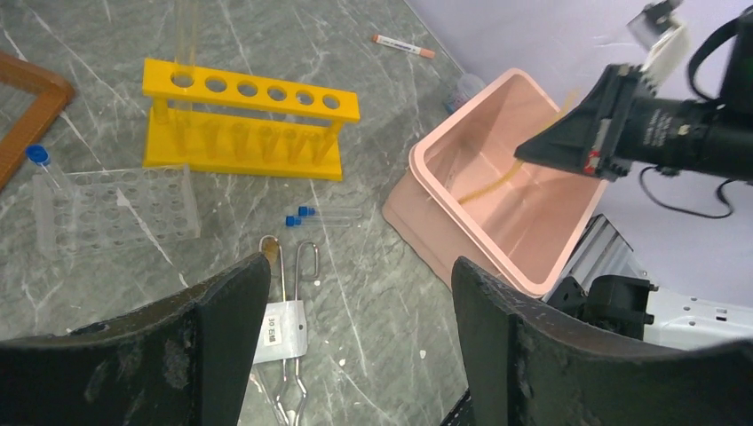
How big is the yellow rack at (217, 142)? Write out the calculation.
Physical span ≈ 22.2 cm
Opposite edges: (149, 112), (340, 128)
Span in the image = sqrt((340 - 149)^2 + (128 - 112)^2) = 192 px
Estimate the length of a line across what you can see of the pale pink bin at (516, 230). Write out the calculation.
Physical span ≈ 21.2 cm
Opposite edges: (438, 127), (564, 263)
Span in the image = sqrt((564 - 438)^2 + (263 - 127)^2) = 185 px
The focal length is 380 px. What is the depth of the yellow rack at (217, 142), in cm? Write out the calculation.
Depth = focal length * physical span / span in the image = 380 * 22.2 / 192 = 43.9 cm
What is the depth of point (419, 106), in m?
0.651
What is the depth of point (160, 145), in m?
0.430
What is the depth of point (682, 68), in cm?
54.4
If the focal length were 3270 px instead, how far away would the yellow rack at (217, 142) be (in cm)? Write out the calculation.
Depth = focal length * physical span / span in the image = 3270 * 22.2 / 192 = 378.1 cm
